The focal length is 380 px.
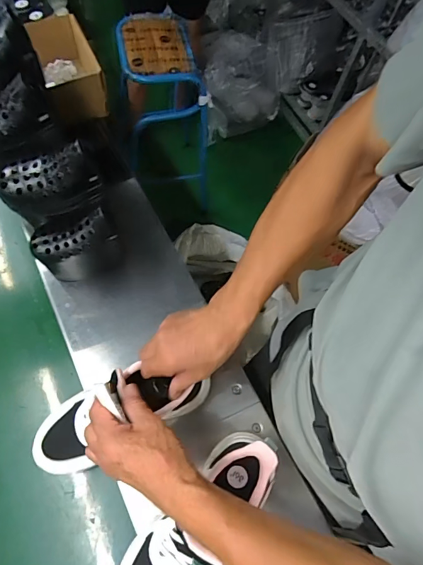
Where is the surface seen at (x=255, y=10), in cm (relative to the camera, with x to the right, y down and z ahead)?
(16.4, -113.0, 166.2)

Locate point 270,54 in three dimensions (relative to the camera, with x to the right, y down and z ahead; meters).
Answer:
(0.210, -0.864, 1.518)

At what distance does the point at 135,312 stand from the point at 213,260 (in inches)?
32.24

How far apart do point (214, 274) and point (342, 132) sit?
3.378ft

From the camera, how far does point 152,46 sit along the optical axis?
1.110 metres

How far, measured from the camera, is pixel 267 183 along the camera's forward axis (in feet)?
6.277

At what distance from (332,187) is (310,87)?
1317 millimetres

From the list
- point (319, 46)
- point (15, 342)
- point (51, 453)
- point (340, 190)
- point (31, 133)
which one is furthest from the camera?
point (319, 46)

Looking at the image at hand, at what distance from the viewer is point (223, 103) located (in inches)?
60.37

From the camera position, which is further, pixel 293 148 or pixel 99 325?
pixel 293 148

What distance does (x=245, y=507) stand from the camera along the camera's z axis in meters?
0.315

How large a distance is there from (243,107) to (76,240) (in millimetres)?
1288

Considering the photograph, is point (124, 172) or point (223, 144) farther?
point (223, 144)

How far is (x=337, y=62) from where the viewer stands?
5.167 feet

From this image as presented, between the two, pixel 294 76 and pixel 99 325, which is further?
pixel 294 76

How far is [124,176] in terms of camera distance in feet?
2.410

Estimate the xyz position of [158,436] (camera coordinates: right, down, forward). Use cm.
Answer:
(-5.4, 14.8, 35.1)

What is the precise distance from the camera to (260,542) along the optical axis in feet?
0.945

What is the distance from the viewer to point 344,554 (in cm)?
28.1

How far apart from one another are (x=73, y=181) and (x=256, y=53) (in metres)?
1.313

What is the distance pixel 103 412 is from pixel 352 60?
1473 mm

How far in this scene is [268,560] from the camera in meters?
0.278

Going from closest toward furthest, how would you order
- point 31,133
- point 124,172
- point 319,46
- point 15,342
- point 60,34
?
point 31,133, point 15,342, point 124,172, point 60,34, point 319,46
